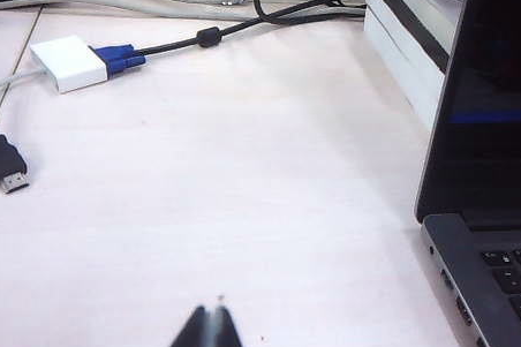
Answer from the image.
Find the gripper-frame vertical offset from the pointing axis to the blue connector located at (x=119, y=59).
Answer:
Down by 83 mm.
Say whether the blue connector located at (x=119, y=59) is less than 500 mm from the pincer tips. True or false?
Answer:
True.
